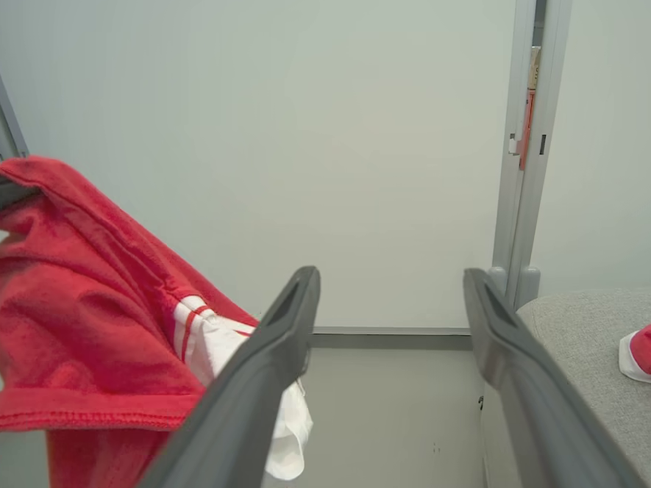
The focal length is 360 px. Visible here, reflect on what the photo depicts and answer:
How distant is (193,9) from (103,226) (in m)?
0.587

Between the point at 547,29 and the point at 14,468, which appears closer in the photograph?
the point at 547,29

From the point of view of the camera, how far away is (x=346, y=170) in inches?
26.95

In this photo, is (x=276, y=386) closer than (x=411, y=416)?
Yes

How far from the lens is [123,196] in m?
0.806

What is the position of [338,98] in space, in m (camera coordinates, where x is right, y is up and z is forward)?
(0.024, 0.254, 0.638)

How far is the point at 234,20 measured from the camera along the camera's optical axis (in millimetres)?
624

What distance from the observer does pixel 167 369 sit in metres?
0.200

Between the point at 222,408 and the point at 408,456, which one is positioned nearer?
the point at 222,408

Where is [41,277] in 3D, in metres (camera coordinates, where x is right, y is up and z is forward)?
(-0.131, -0.016, 0.183)

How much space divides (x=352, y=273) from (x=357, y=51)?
419 millimetres

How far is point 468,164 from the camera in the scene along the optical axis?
63.1 centimetres

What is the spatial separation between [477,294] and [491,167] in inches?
24.13

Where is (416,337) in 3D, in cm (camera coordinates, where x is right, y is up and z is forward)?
(22.4, -23.2, 85.9)

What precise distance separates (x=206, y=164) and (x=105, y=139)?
206 mm

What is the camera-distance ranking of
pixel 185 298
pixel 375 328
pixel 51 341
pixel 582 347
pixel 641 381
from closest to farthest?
pixel 51 341 < pixel 185 298 < pixel 641 381 < pixel 582 347 < pixel 375 328

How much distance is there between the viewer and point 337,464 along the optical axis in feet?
1.998

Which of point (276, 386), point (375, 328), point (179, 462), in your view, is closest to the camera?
point (179, 462)

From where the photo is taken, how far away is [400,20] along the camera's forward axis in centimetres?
56.9

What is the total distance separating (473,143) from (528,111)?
0.347ft

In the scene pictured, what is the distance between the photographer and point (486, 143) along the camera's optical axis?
0.611 meters

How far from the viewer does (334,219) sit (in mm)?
729

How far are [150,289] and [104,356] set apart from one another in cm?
4.1
